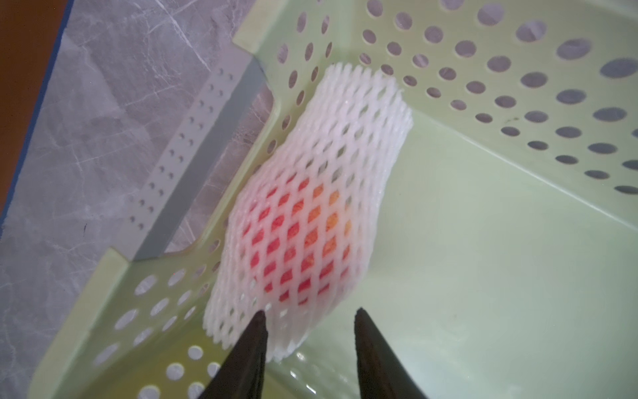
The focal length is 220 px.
Q: If you measured straight from the point at (109, 151) to the point at (188, 150) with a ruler, what would you get (m)? Round it.
A: Around 0.16m, point to point.
Q: In this image, is the point at (109, 151) over 0.4m away from the camera? True or false?
A: False
Q: Which object has the greater depth, the point at (372, 182) or the point at (393, 330)?
A: The point at (393, 330).
Q: What's the camera's distance to the point at (188, 150) (m)? Round it.
A: Approximately 0.08m.
Q: I want to know how far the point at (124, 68) is from the point at (225, 125). Report lengths in m. Round it.
A: I get 0.18m.
Q: The point at (376, 135) to the point at (393, 330), how far (m)? Round it.
A: It comes to 0.11m.
Q: Camera distance of the point at (376, 135) (m)? Round it.
A: Roughly 0.10m.
Q: Could you check which is nearer to the camera, the point at (124, 68) or the point at (225, 125)?
A: It's the point at (225, 125).
